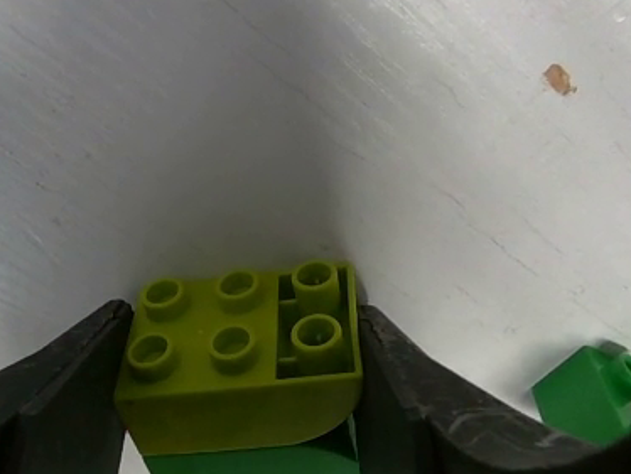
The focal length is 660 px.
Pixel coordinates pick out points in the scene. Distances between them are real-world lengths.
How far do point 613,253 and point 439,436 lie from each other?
84 millimetres

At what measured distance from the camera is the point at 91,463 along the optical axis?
0.111 m

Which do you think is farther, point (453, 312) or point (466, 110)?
point (453, 312)

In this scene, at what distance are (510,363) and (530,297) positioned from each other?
0.022m

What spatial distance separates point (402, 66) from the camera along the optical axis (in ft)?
0.380

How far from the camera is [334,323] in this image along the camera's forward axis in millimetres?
126

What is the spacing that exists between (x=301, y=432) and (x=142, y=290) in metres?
0.045

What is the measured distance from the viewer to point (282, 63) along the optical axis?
0.377 feet

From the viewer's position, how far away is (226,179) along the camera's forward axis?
129mm

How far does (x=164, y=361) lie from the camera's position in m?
0.123

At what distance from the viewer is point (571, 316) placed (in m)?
0.155

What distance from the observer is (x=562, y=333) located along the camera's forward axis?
15.8 cm

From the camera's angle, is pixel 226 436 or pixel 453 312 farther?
pixel 453 312

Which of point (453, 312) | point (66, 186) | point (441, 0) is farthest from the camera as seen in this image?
point (453, 312)

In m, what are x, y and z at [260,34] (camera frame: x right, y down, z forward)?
(-0.009, -0.034, 0.112)

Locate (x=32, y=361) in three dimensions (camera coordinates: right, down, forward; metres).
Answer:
(-0.045, 0.020, 0.102)

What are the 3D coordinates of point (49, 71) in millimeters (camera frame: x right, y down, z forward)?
(-47, -29, 115)

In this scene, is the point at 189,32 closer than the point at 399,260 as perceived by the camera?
Yes

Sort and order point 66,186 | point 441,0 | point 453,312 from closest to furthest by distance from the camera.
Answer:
point 441,0, point 66,186, point 453,312

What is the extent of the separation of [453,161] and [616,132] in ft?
0.097

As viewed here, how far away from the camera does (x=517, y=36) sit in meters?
0.113
